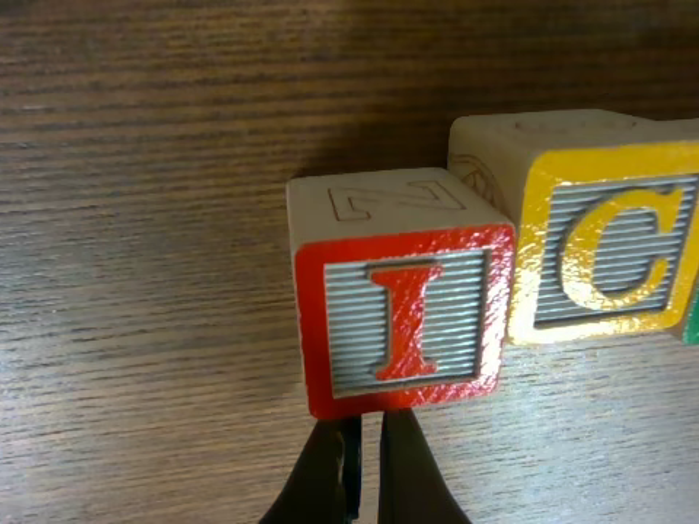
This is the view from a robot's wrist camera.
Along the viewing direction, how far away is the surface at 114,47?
7.4cm
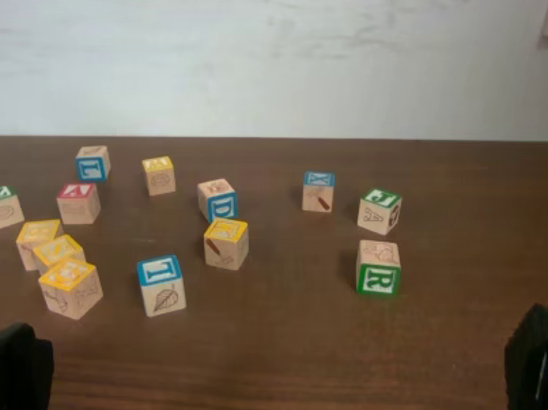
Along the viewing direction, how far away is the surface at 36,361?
8.7cm
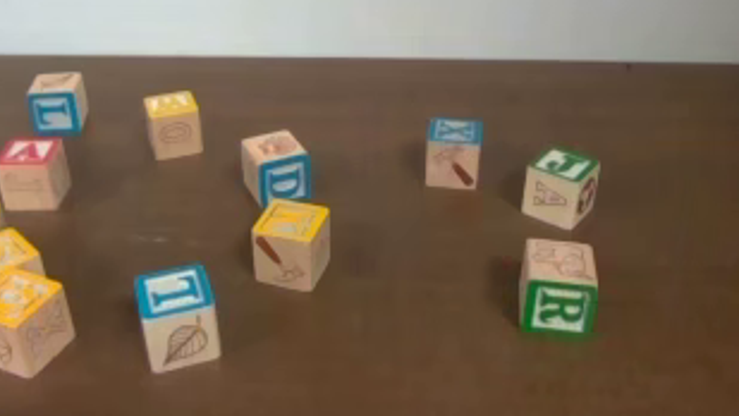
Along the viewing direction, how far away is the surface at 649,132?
52.3cm
